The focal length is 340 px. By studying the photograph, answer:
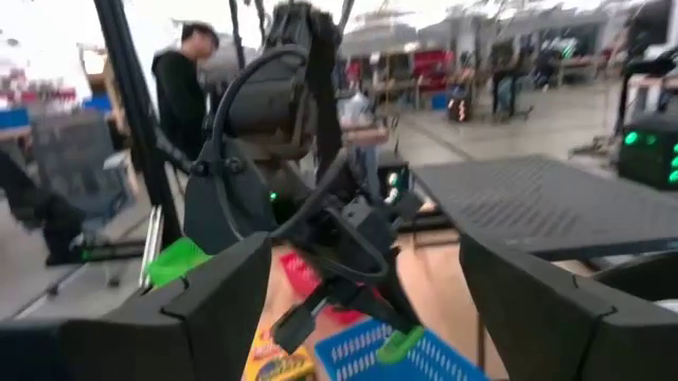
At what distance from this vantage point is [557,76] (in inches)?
172.53

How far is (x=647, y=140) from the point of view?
2604 millimetres

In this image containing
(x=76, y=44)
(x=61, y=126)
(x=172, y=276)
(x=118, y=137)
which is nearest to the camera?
(x=172, y=276)

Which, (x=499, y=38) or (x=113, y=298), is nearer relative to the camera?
(x=113, y=298)

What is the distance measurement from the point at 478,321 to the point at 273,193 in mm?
348

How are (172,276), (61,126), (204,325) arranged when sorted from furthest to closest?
(61,126) → (172,276) → (204,325)

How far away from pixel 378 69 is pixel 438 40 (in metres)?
0.836

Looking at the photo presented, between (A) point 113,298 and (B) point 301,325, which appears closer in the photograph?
(B) point 301,325

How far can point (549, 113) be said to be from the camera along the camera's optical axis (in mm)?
4458

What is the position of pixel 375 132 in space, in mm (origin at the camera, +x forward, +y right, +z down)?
(1893, 208, -302)

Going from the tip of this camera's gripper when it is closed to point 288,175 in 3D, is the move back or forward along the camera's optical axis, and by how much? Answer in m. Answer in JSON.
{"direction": "forward", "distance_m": 0.170}

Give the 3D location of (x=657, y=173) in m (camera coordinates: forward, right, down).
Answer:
(2.551, 2.392, -0.109)

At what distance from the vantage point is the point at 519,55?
4373 millimetres

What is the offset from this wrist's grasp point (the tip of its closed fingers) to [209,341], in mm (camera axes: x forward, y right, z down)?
(-42, -36, 11)

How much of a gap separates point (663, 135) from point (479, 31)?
8.323ft

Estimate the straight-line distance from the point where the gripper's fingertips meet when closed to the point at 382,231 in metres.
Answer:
0.152

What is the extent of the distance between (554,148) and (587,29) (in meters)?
1.920

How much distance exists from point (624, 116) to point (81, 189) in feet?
14.806

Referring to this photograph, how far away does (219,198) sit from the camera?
223mm

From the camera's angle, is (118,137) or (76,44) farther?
(76,44)

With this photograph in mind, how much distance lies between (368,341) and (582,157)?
3679 millimetres

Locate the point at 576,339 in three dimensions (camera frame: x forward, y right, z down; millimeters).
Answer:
(63, 44, 28)

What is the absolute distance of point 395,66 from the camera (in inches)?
181.65

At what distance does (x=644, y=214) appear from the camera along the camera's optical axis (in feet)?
1.098

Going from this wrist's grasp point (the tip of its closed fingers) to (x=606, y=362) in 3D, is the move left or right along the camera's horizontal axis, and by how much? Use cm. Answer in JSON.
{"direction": "right", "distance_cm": 3.4}

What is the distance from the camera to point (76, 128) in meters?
2.362

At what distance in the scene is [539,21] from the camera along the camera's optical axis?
13.886ft
